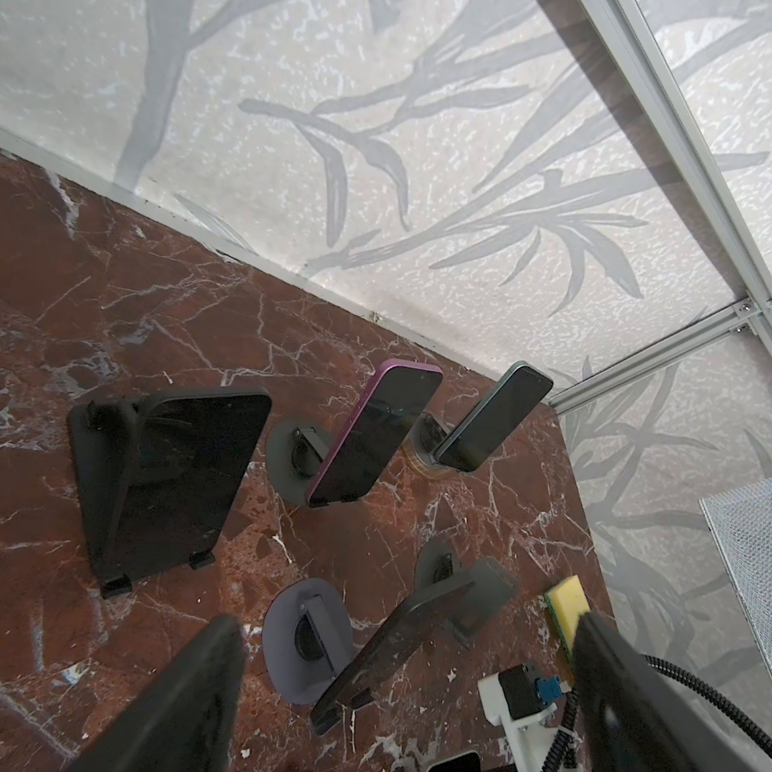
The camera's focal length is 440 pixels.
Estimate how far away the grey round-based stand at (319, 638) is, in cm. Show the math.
True span: about 8.0 cm
Opposite edges: (263, 652), (352, 631)
Apparent span = sqrt((352 - 263)^2 + (652 - 631)^2) = 91 px
Depth = focal length * true span / apparent span = 440 * 8.0 / 91 = 38.7 cm
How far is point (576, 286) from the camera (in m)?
0.67
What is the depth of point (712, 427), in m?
0.74
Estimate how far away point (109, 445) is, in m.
0.32
